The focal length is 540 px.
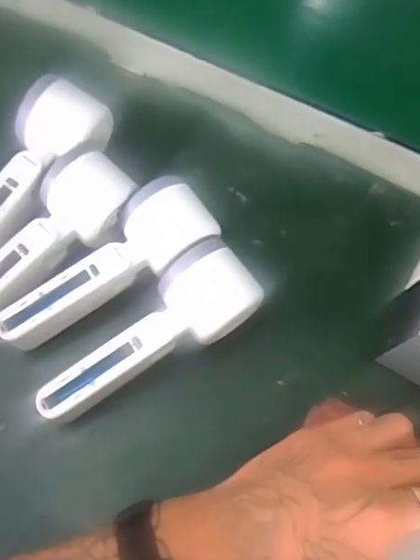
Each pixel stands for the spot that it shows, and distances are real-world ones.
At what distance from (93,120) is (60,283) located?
0.12m

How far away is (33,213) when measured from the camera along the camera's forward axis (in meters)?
0.40

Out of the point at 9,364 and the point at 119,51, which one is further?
the point at 119,51

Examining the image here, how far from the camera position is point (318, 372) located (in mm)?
393

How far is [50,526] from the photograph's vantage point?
1.100 ft

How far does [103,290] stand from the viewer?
0.37 metres

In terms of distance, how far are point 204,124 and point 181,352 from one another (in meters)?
0.19

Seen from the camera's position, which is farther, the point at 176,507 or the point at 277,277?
the point at 277,277

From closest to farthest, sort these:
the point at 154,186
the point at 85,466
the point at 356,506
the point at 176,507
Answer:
the point at 356,506 → the point at 176,507 → the point at 85,466 → the point at 154,186

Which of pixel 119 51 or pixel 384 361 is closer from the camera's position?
pixel 384 361

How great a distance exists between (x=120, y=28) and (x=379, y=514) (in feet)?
1.41

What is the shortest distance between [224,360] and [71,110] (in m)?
0.21

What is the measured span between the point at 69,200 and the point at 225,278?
0.12m

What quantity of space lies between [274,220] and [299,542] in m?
0.24

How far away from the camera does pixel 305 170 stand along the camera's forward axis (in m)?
0.43

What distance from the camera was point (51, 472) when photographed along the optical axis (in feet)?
1.15

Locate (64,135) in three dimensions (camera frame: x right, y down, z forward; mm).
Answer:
(-104, -102, 388)

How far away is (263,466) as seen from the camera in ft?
1.01

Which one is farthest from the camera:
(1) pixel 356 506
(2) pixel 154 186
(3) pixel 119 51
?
(3) pixel 119 51

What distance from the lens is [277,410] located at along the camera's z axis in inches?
15.04

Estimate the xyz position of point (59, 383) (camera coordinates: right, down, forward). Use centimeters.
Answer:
(-9.8, 6.7, 34.2)

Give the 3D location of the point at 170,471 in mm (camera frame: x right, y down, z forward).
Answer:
(-27, 130, 355)

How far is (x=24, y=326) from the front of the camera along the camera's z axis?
35.2 centimetres
